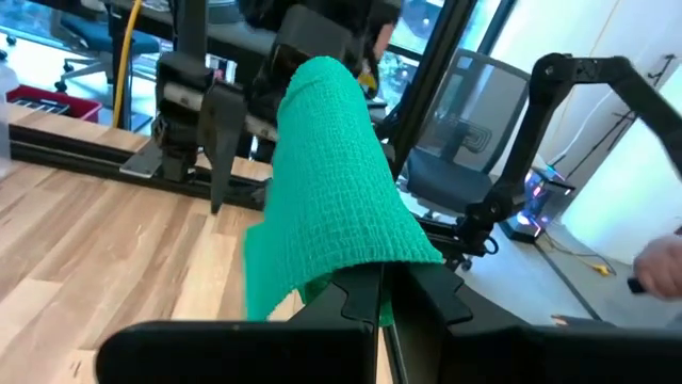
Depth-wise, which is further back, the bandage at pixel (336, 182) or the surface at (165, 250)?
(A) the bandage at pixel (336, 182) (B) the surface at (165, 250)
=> (B)
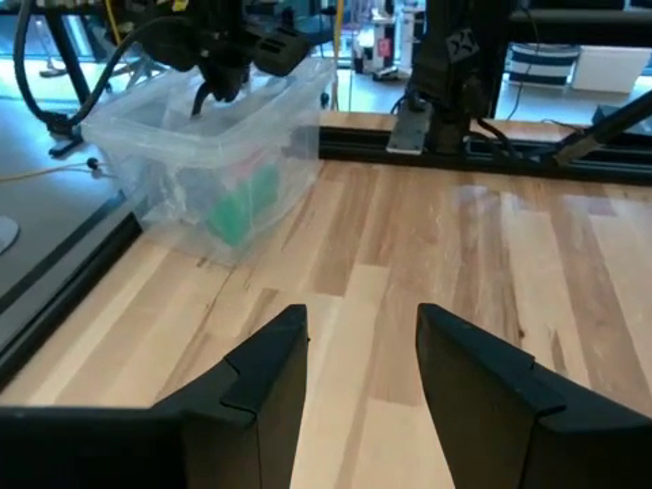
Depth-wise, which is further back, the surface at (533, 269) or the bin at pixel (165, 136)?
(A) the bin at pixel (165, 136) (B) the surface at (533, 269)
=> (B)
